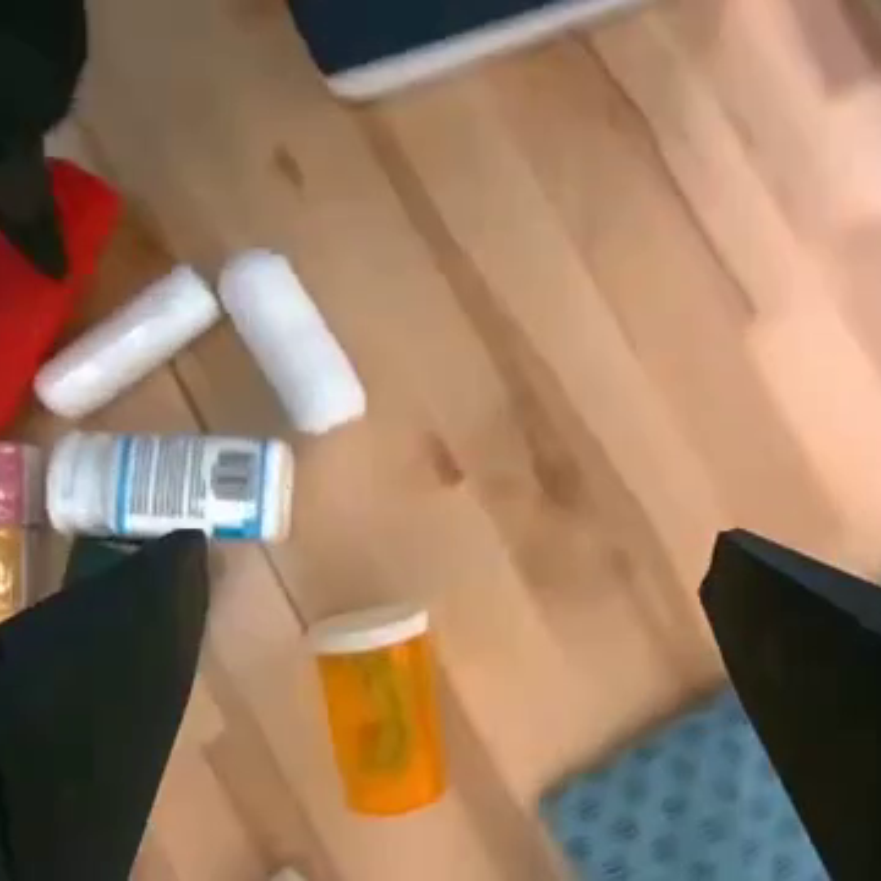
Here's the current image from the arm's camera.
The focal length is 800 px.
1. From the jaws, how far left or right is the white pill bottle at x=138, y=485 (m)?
Maybe 0.106 m to the left.
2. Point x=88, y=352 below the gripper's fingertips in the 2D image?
No.
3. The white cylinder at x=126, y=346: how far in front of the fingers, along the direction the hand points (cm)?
About 21.5 cm, forward only.
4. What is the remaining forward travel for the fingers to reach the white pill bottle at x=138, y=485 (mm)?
Still 165 mm.
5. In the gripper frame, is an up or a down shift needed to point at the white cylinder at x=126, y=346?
Go down.
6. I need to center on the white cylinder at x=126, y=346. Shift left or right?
It's left for the white cylinder at x=126, y=346.
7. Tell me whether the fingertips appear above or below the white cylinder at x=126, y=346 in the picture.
The fingertips appear below the white cylinder at x=126, y=346 in the picture.
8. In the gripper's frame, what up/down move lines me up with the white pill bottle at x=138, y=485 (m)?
It's 0.059 m down.
